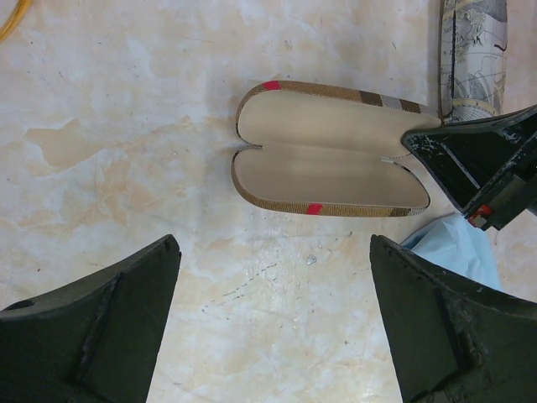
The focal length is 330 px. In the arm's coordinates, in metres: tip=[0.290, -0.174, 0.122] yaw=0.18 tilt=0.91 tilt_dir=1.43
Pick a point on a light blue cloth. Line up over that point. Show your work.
Light blue cloth: at (449, 243)
Where the gripper would land: (223, 224)
Gap right in the image ≈ 0.205 m
Gap up in the image ≈ -0.025 m
Image right, in the arm's axes = (cos(yaw), sin(yaw)) = (cos(0.18), sin(0.18)) = (0.984, 0.179)
Image up, in the arm's axes = (-sin(yaw), cos(yaw)) = (-0.179, 0.984)
Move = gap right × image right + gap up × image up = 0.205 × (0.984, 0.179) + (-0.025) × (-0.179, 0.984) = (0.206, 0.012) m
Goal = tip + move = (0.290, -0.174) + (0.206, 0.012) = (0.496, -0.162) m
Distance to move = √(0.206² + 0.012²) = 0.206 m
Already lined up (within 0.02 m)? 0.206 ≥ 0.02, so no
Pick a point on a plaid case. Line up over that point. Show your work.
Plaid case: at (327, 156)
Where the gripper would land: (223, 224)
Gap right in the image ≈ 0.084 m
Gap up in the image ≈ 0.053 m
Image right, in the arm's axes = (cos(yaw), sin(yaw)) = (cos(0.18), sin(0.18)) = (0.984, 0.179)
Image up, in the arm's axes = (-sin(yaw), cos(yaw)) = (-0.179, 0.984)
Move = gap right × image right + gap up × image up = 0.084 × (0.984, 0.179) + 0.053 × (-0.179, 0.984) = (0.073, 0.067) m
Goal = tip + move = (0.290, -0.174) + (0.073, 0.067) = (0.363, -0.107) m
Distance to move = √(0.073² + 0.067²) = 0.099 m
Already lined up (within 0.02 m)? 0.099 ≥ 0.02, so no
